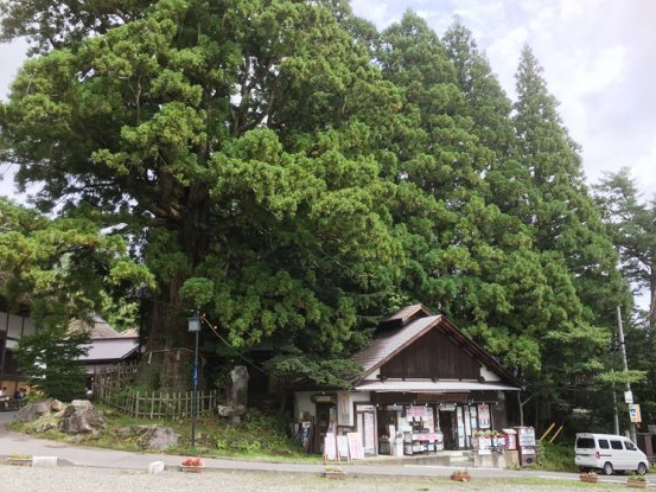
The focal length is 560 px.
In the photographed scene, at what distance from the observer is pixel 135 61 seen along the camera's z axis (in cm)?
1522

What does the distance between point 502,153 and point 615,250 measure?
23.3 ft

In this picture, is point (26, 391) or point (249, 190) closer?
point (249, 190)

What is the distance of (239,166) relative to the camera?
14.9 m

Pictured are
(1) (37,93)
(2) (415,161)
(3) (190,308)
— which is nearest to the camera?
(1) (37,93)

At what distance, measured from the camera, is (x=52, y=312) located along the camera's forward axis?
1536 cm

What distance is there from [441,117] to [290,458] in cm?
1718

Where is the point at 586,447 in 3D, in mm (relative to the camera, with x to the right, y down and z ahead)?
(10153, 7917, 21608)

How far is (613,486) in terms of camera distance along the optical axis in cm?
1444

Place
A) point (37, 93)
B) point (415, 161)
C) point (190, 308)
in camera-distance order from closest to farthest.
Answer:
1. point (37, 93)
2. point (190, 308)
3. point (415, 161)

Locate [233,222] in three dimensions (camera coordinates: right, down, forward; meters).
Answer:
(-3.13, -0.78, 18.34)

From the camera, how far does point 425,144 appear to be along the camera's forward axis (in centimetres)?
2603

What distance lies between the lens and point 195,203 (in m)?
18.9

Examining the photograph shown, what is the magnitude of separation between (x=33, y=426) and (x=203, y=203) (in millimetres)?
8485

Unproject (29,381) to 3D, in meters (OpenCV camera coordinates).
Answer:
(-9.57, 4.33, 17.82)

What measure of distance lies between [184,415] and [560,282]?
1645cm

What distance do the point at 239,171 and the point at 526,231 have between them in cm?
1544

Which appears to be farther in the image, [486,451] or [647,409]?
[647,409]

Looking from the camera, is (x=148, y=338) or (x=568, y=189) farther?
(x=568, y=189)

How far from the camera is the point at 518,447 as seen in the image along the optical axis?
67.7 feet

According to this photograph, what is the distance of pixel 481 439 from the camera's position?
1990 centimetres

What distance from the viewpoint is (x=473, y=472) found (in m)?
15.1

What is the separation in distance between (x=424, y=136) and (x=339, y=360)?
486 inches
